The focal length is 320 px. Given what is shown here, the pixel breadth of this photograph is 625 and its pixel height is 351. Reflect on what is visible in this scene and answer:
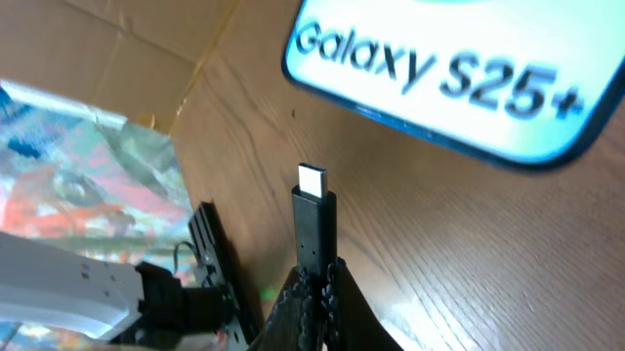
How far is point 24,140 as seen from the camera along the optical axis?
0.719m

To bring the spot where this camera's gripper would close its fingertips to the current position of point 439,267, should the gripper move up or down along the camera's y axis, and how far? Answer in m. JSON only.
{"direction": "down", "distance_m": 0.048}

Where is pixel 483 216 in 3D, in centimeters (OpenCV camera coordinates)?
(14.5, 3.6, 26.3)

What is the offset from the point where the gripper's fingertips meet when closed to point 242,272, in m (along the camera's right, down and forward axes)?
(-0.101, 0.114, 0.381)

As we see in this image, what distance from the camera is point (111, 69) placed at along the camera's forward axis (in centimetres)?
70.2

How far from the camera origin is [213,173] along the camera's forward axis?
0.610 meters

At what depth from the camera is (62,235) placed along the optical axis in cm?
91.6

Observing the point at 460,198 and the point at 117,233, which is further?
the point at 117,233

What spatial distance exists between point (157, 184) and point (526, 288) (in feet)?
3.121

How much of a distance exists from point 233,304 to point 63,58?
622 mm

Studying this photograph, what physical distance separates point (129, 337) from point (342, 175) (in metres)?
0.297

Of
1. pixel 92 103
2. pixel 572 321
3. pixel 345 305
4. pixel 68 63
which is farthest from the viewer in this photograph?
pixel 92 103

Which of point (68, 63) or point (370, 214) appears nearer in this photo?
point (370, 214)

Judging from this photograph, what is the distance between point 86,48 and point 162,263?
784 millimetres

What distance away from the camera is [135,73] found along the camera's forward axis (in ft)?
2.395

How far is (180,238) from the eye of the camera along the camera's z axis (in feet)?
3.700

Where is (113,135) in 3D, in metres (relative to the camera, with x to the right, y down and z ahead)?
(-0.499, -0.099, 0.801)

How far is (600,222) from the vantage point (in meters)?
0.212

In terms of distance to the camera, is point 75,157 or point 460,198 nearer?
point 460,198

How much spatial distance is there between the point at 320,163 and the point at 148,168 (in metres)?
0.683

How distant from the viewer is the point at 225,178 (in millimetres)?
575

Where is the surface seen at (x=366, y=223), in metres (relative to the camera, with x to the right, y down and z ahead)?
(0.062, 0.054, 0.342)

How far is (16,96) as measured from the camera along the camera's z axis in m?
0.651

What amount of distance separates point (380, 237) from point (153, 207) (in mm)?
876

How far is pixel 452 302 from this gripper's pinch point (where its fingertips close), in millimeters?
221

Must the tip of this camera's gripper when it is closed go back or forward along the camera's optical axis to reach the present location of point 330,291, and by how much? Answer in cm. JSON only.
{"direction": "back", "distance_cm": 1.8}

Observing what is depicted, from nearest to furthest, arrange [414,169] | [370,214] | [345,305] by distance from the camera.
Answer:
[345,305]
[414,169]
[370,214]
